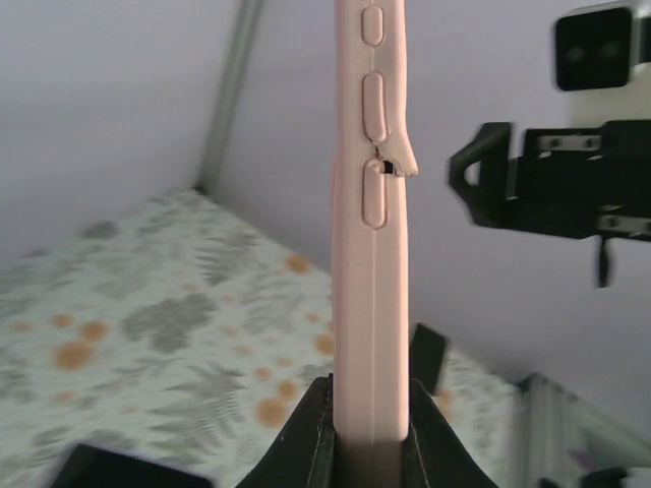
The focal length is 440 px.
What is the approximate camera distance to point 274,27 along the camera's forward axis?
70.6cm

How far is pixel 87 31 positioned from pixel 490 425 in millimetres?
744

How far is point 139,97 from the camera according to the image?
0.625 meters

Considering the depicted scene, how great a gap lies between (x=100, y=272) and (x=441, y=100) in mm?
548

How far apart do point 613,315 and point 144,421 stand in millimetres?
692

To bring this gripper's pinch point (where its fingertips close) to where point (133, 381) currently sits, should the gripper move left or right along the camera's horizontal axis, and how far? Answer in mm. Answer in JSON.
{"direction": "left", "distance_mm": 230}

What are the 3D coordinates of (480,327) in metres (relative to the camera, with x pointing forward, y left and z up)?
(0.783, -0.284, -0.153)

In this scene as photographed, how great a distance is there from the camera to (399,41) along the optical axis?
7.3 cm

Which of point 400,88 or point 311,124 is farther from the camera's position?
point 311,124

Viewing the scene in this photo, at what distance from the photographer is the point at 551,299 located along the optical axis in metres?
0.706

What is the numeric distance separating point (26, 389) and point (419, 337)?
534 mm

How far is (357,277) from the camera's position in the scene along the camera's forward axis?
0.233ft

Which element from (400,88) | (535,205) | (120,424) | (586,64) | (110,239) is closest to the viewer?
(400,88)

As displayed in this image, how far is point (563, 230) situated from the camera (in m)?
0.251

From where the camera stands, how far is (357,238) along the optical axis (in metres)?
0.071

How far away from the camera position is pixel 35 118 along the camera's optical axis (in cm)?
51.0

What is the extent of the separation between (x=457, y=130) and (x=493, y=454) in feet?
1.581

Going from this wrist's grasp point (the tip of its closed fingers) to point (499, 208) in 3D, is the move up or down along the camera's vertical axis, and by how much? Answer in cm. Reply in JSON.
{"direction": "up", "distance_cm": 5.6}

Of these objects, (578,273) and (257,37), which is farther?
(257,37)

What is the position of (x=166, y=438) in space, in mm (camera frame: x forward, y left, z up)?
(490, 171, -211)

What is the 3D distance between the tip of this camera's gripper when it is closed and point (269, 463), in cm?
3.9

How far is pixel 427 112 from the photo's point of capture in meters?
0.663

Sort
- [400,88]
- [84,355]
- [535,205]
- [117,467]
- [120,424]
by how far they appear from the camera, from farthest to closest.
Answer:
1. [84,355]
2. [120,424]
3. [117,467]
4. [535,205]
5. [400,88]

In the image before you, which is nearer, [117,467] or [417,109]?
[117,467]

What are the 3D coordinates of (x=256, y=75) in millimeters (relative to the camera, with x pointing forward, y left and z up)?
(754, 114, 285)

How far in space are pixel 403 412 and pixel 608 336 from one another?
0.783m

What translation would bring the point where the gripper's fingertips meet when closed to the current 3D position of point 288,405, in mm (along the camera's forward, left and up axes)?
(476, 56, -173)
